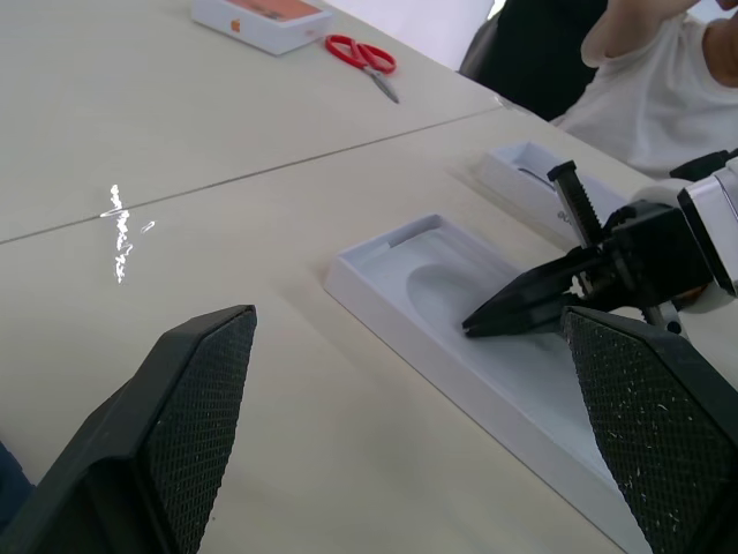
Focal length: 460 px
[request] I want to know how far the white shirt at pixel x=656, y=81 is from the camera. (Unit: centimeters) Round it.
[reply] 80
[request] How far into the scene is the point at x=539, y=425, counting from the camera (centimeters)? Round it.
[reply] 18
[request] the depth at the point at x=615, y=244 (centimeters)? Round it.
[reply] 21
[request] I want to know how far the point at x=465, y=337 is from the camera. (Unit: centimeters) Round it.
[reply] 22
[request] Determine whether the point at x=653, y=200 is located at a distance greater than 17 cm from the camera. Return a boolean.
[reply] true
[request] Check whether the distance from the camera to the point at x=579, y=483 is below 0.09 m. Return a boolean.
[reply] false
